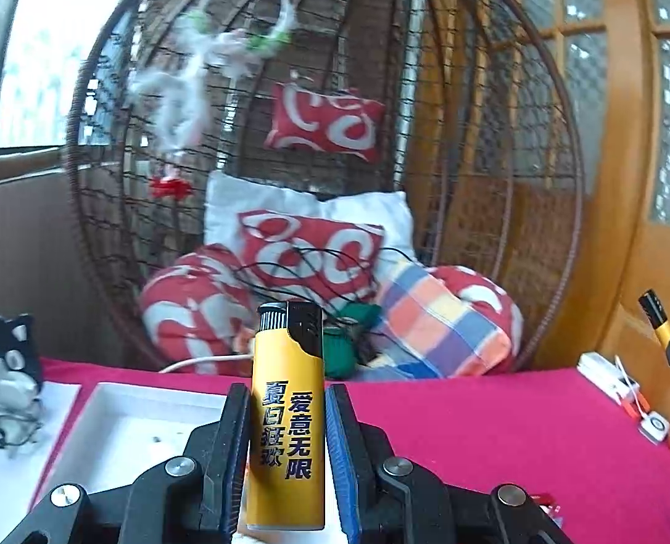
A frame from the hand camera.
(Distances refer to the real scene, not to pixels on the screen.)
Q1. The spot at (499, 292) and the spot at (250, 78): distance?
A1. around 81.0 centimeters

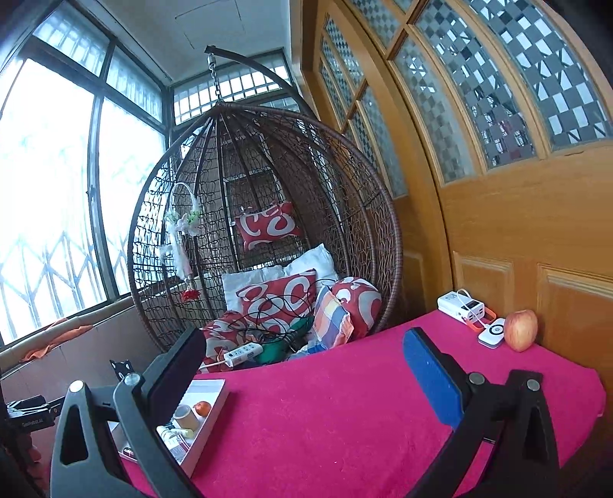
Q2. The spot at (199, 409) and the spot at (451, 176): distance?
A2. around 87.9 centimeters

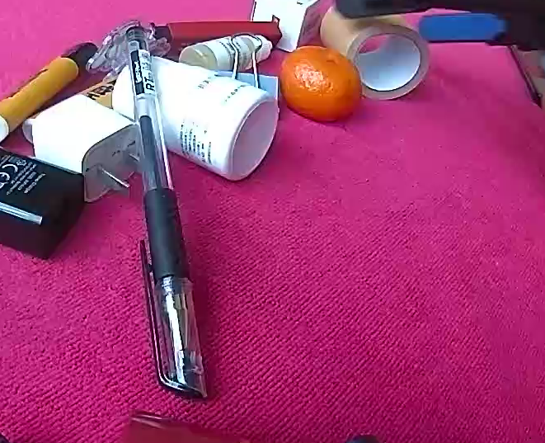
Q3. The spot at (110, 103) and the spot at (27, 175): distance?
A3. around 5.6 centimeters

